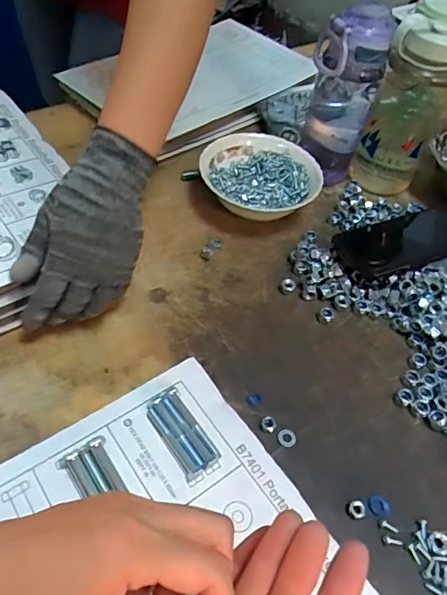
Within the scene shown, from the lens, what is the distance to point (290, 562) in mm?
209

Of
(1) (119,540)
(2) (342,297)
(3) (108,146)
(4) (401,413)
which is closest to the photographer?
(1) (119,540)

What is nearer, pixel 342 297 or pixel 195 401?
pixel 195 401

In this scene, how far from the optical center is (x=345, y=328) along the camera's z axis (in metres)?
0.509

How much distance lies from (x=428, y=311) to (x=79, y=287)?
0.353 m

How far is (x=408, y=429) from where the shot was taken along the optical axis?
441 millimetres

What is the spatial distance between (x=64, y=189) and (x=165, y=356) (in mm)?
178

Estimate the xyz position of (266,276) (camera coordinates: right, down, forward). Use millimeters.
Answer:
(49, -23, 544)

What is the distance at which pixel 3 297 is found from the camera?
43.1 cm

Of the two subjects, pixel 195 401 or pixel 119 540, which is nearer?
pixel 119 540

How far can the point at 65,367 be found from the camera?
44.2 cm

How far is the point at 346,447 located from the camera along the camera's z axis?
425 mm

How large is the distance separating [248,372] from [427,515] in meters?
0.192

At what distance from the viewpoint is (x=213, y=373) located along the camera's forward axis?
18.00 inches

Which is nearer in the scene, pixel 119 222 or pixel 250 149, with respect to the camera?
pixel 119 222

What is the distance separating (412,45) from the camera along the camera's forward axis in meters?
0.542

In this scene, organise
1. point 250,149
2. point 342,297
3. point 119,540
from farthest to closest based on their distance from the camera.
point 250,149 > point 342,297 > point 119,540

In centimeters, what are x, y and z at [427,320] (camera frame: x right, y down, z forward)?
(21.3, 2.4, 50.0)

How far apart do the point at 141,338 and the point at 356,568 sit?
30.4cm

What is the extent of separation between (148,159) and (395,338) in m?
0.310

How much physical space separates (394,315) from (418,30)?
0.314 metres

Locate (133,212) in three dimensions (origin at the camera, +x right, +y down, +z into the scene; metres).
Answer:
(-0.082, -0.077, 0.434)

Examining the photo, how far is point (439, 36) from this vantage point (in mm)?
531
